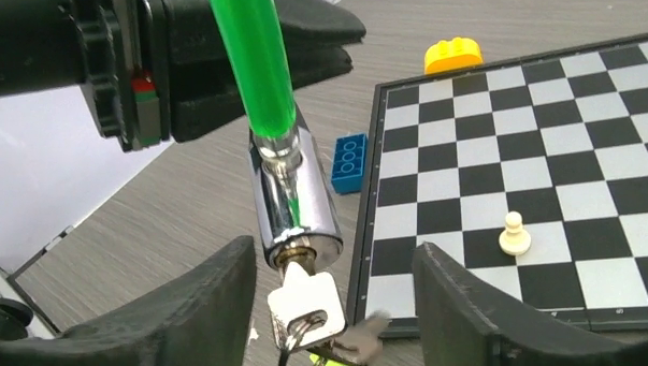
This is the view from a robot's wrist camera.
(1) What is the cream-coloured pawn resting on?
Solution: The pawn is resting on the checkered board.
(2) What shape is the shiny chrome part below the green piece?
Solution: A cylinder
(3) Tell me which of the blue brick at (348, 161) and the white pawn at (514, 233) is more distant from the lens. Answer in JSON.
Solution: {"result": "blue brick"}
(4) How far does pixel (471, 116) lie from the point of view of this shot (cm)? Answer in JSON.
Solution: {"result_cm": 44.2}
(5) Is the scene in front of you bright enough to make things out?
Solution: Yes, the scene is brightly lit and the main objects are easy to make out.
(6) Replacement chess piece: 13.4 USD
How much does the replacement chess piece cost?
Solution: The replacement chess piece costs 13.4 USD.
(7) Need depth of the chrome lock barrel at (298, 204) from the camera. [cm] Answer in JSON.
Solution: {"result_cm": 11.9}
